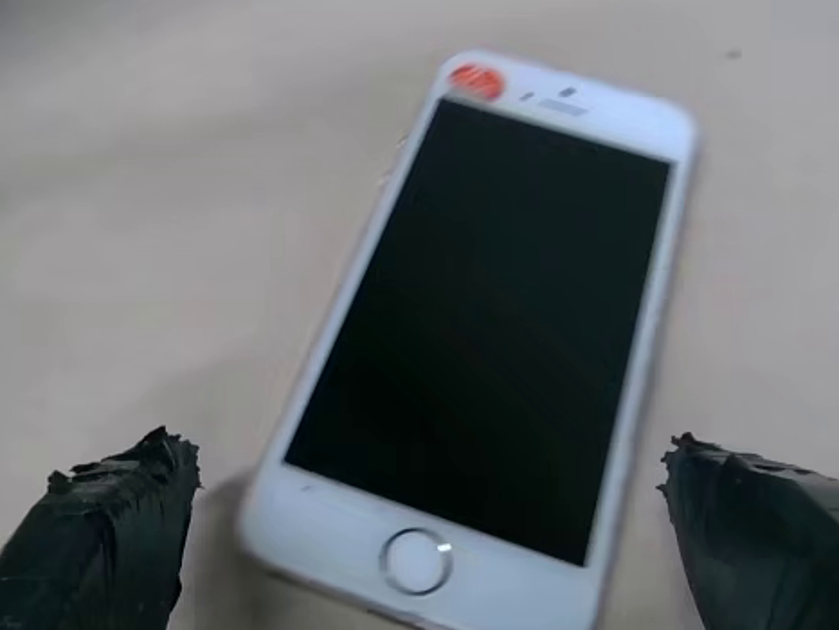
open gripper how much for the white smartphone?
[A] 3.7 centimeters
[B] 5.2 centimeters
Answer: B
What's the spatial distance between the white smartphone near x=442, y=477 and the round home button near x=416, y=557? Report lengths in centimetres.
Answer: 1.3 centimeters.
For this image, determine the depth of the round home button.
[A] 14.7 centimeters
[B] 7.0 centimeters
[C] 10.1 centimeters
[D] 4.8 centimeters
Answer: C
